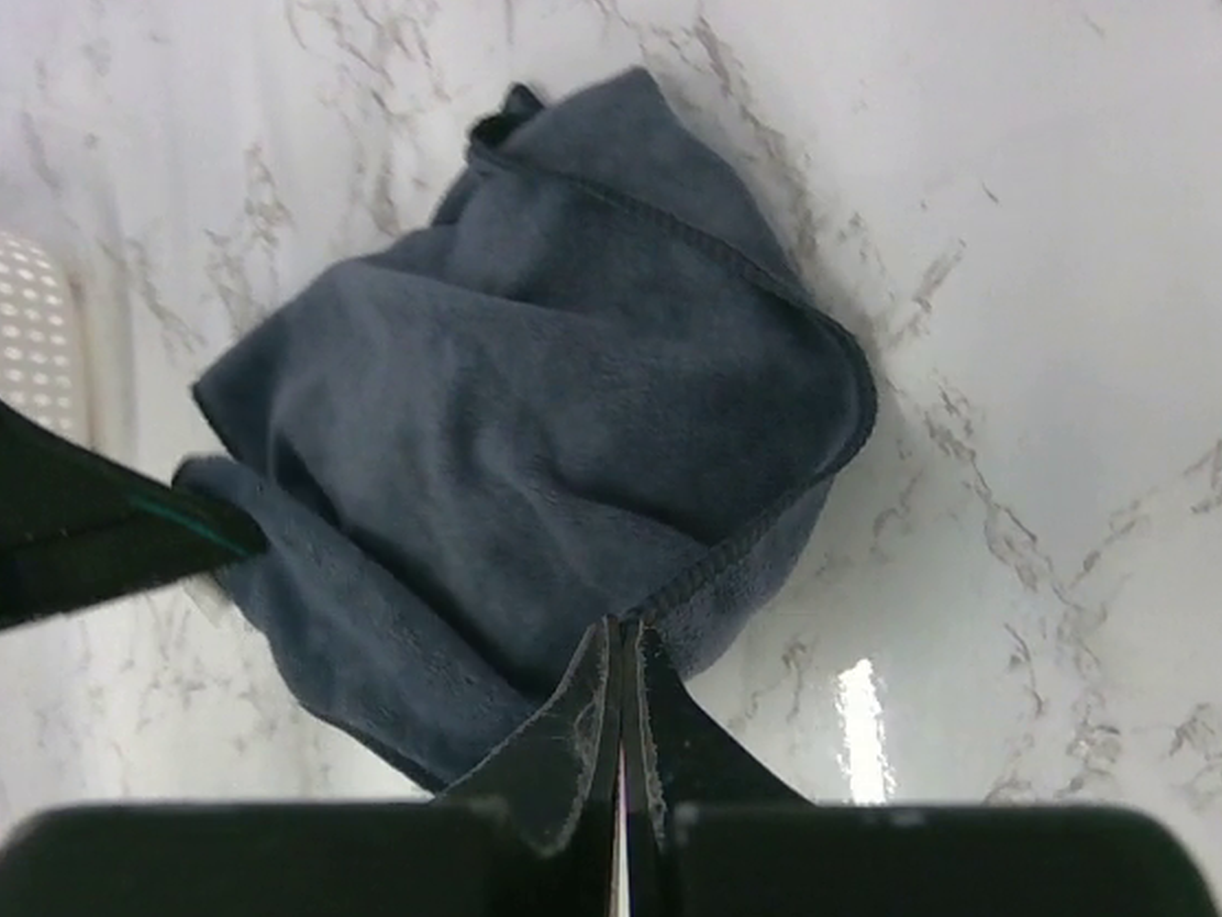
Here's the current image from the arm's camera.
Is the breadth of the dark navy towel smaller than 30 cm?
yes
